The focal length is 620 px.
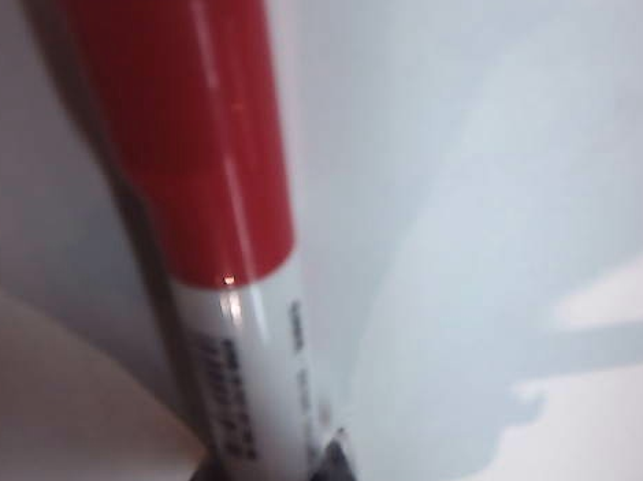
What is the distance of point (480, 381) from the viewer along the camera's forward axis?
0.358 ft

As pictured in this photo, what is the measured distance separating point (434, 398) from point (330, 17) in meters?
0.071

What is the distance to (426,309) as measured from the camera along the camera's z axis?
0.309 ft

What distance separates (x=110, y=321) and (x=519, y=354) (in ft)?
0.216

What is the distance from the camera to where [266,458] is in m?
0.084

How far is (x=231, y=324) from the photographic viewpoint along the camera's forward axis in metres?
0.071

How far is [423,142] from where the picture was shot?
75mm

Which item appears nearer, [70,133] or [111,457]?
[70,133]

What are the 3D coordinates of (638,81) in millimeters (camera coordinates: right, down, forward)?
(39, -19, 74)

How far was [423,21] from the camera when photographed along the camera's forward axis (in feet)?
0.212

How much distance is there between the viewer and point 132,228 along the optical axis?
0.246ft

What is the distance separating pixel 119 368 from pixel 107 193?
0.098 ft

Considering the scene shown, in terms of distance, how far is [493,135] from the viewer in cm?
7.6

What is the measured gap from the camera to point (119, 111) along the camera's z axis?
0.055 meters

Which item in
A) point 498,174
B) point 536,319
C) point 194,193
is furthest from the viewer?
point 536,319

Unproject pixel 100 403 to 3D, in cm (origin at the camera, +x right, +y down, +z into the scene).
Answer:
(-3.2, 2.4, 9.4)

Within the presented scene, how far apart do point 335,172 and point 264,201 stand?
0.047 feet

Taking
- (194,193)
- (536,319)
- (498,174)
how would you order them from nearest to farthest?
(194,193)
(498,174)
(536,319)

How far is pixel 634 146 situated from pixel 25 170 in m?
0.074

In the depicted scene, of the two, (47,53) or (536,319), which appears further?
(536,319)

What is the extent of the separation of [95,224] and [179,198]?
1.9cm

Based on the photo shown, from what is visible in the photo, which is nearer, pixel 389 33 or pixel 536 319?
pixel 389 33

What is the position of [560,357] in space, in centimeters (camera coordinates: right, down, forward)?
(4.1, 2.0, 10.9)
